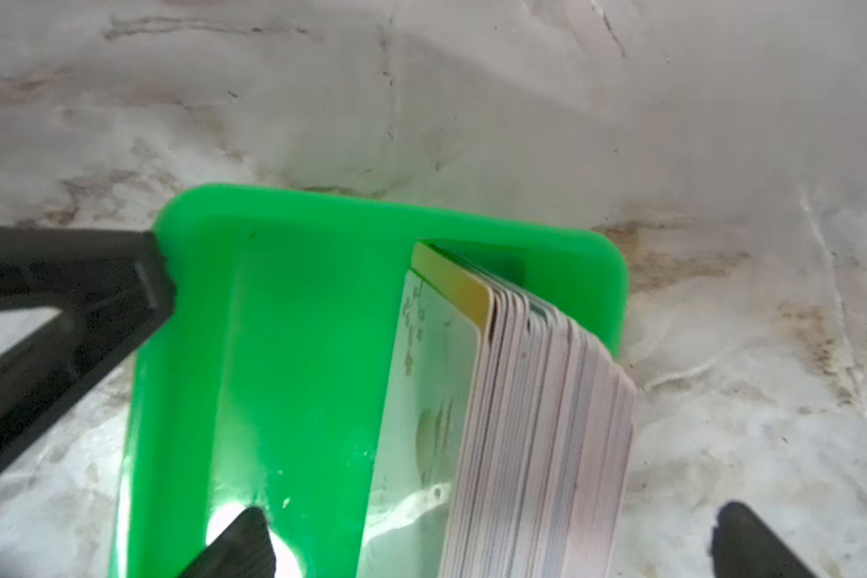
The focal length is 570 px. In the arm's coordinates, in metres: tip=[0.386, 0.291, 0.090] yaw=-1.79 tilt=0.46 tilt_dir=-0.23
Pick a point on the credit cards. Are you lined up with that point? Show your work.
Credit cards: at (522, 482)
Spot straight below the gripper: (488, 501)
Gap right in the picture ~ 0.007 m
Gap up in the picture ~ 0.002 m
Picture right, in the arm's axes = (cos(yaw), sin(yaw)) = (cos(-1.79), sin(-1.79)) = (-0.217, -0.976)
Picture up, in the arm's axes = (-sin(yaw), cos(yaw)) = (0.976, -0.217)
Move = gap right * picture right + gap up * picture up = 0.007 * (-0.217, -0.976) + 0.002 * (0.976, -0.217) = (0.000, -0.007) m
New position = tip + move = (0.386, 0.291) + (0.000, -0.007) = (0.386, 0.284) m
Length of the move = sqrt(0.000**2 + (-0.007)**2) = 0.007 m
Lined up (within 0.02 m)? 0.007 < 0.02, so yes
